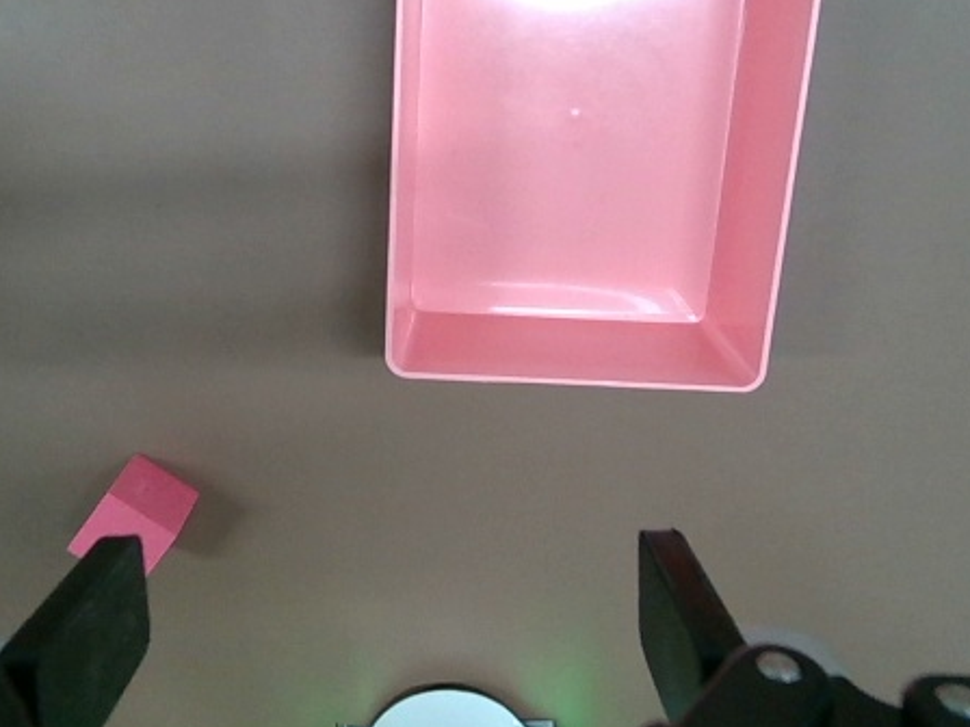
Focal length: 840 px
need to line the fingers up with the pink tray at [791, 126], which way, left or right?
I'd say right.
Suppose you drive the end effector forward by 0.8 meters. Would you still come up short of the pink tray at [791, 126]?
Nope.
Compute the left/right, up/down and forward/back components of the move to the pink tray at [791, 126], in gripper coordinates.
It's 0.220 meters to the right, 0.088 meters up and 0.350 meters forward in the gripper's frame.
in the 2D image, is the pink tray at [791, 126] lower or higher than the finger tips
The pink tray at [791, 126] is higher in the 2D image.
